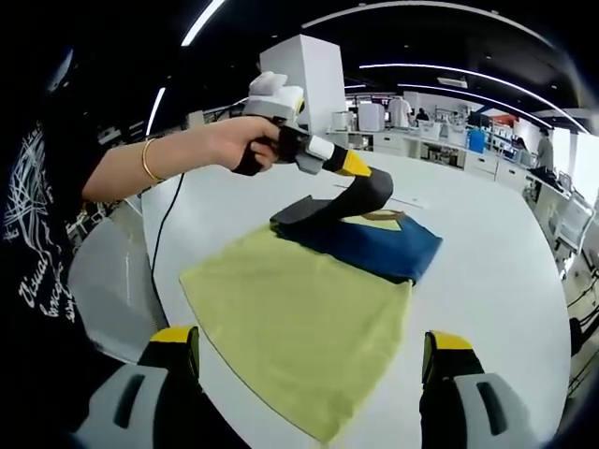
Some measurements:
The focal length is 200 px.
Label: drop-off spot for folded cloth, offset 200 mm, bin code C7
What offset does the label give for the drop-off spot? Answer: 200 mm
Is the surface at 240,254 at less than 100 millimetres from the camera? Answer: no
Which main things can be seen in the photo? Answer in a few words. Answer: Table, folded cloths, arm with bracelet, hand-held gripper, ceiling lights
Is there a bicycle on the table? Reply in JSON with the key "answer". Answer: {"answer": "no"}
Work out how far the point located at 379,244 is from the camera's viewpoint. No need to be exact. Say it as you would aloud. Answer: three hundred thirty-five millimetres
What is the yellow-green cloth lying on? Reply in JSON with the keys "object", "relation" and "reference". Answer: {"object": "yellow-green cloth", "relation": "on", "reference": "white table"}
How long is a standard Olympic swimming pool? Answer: A standard Olympic swimming pool is 50 metres long.
